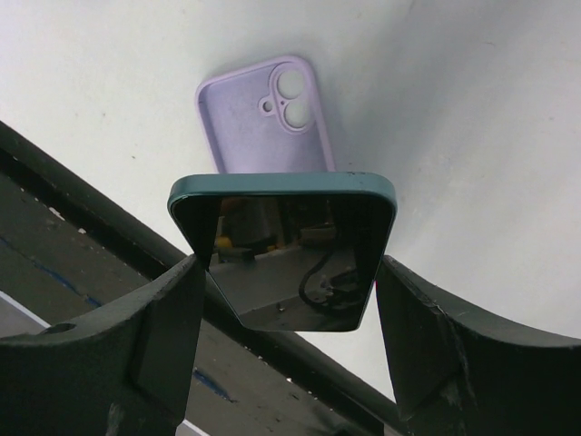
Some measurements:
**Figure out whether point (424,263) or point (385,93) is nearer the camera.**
point (385,93)

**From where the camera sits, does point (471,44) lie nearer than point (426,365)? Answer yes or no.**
no

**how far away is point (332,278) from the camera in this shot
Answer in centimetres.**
roughly 14.8 centimetres

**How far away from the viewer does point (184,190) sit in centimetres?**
roughly 10.8 centimetres

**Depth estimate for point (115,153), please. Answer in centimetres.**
roughly 25.7 centimetres

